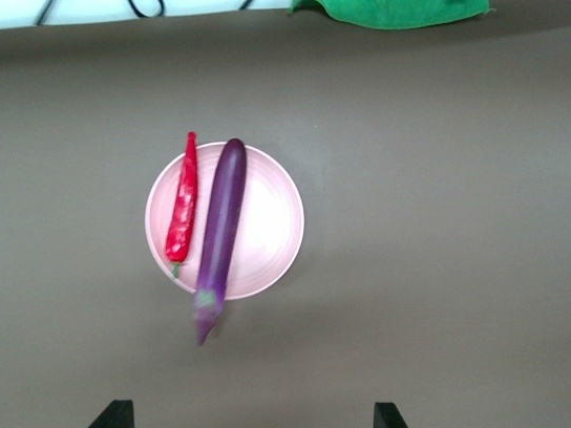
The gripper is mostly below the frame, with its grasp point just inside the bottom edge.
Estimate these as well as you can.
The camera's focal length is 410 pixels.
Q: To get the tool pointing straight at the purple eggplant at x=228, y=189, which way do I go and by how much?
a) 5.5 cm to the left; 11.4 cm up b) 5.5 cm to the right; 11.4 cm up c) 5.5 cm to the right; 11.4 cm down d) 5.5 cm to the left; 11.4 cm down
A: a
Q: Still short of the pink plate at x=270, y=233 after the jaws advance 50 cm straight ahead?
a) No b) Yes
A: a
Q: State the up/down offset of the pink plate at x=270, y=233 from the gripper's pointing line in the gripper frame.
a) 6.0 cm up b) 6.0 cm down
A: a
